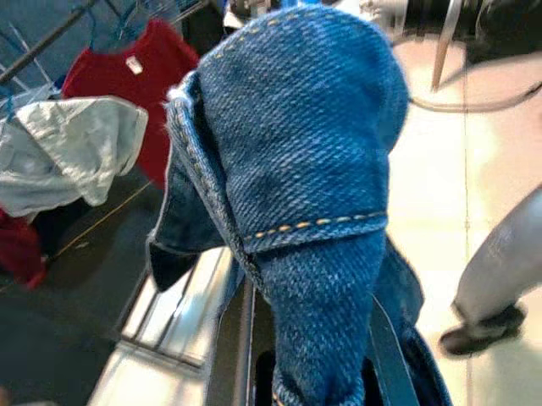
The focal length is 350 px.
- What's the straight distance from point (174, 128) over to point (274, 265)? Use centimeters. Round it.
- 4 centimetres
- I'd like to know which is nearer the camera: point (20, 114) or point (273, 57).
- point (273, 57)
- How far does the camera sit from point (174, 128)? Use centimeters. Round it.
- 7 centimetres
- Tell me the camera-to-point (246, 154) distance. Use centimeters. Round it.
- 6 centimetres
